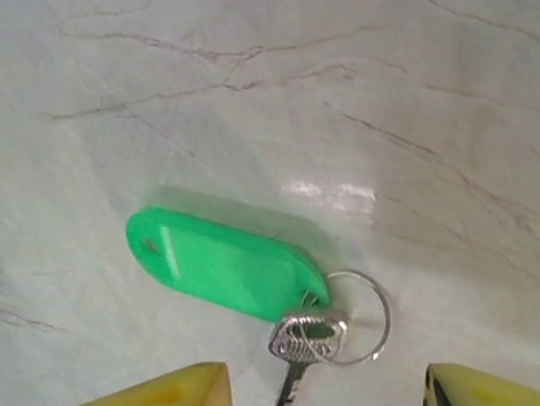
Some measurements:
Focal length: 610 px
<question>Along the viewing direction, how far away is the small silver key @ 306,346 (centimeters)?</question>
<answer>roughly 11.9 cm</answer>
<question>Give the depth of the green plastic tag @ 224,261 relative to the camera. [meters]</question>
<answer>roughly 0.124 m</answer>
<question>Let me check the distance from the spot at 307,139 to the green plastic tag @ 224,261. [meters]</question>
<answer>roughly 0.032 m</answer>
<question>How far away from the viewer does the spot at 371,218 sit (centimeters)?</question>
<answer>roughly 10.7 cm</answer>
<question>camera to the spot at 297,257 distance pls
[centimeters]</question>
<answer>roughly 11.5 cm</answer>
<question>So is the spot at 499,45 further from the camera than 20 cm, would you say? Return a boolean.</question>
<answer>false</answer>
